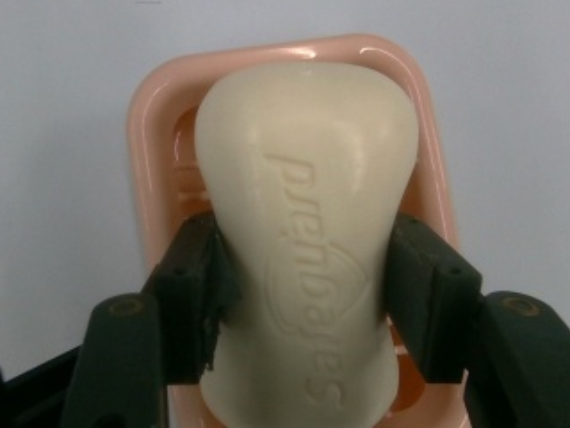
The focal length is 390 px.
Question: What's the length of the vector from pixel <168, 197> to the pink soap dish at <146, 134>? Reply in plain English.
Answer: About 18 mm.

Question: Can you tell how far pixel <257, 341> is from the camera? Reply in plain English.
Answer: Roughly 84 mm.

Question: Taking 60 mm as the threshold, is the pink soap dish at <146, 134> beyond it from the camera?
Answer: Yes.

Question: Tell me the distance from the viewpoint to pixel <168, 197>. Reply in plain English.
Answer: Roughly 109 mm from the viewpoint.

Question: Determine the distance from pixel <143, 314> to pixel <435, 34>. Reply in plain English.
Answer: approx 138 mm

